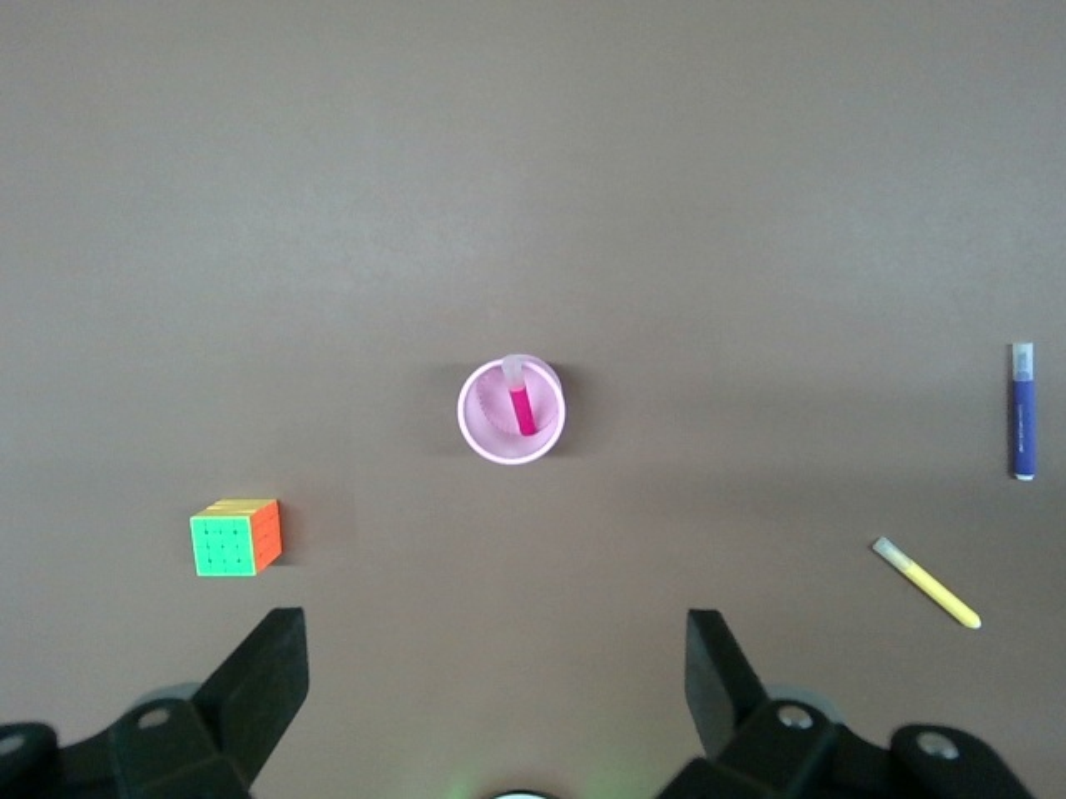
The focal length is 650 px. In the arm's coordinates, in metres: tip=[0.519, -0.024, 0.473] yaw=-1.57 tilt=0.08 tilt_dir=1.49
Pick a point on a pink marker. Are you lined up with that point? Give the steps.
Pink marker: pixel (512, 365)
Where the gripper would land: (566, 429)
Error right in the image ≈ -0.039 m
Error up in the image ≈ 0.066 m
Image right, in the arm's axes = (cos(yaw), sin(yaw)) = (cos(-1.57), sin(-1.57)) = (0.001, -1.000)
Image up, in the arm's axes = (-sin(yaw), cos(yaw)) = (1.000, 0.001)
Move = error right × image right + error up × image up = -0.039 × (0.001, -1.000) + 0.066 × (1.000, 0.001) = (0.066, 0.039) m
Target = tip + move = (0.519, -0.024) + (0.066, 0.039) = (0.585, 0.015) m
Distance to move = √(0.066² + 0.039²) = 0.077 m
Lined up (within 0.02 m)? 0.077 ≥ 0.02, so no
